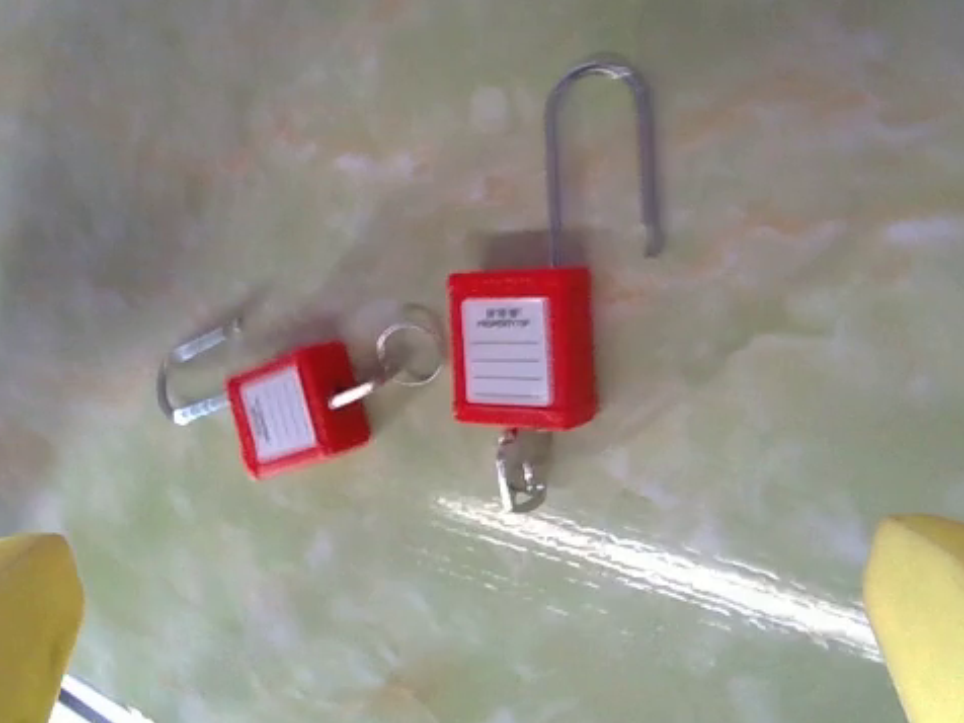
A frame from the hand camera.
To grasp the table padlock @ (519, 323), the jaws have to slide right.
Depth-wise, along the approach, the table padlock @ (519, 323) lies in front of the fingers by 13 centimeters.
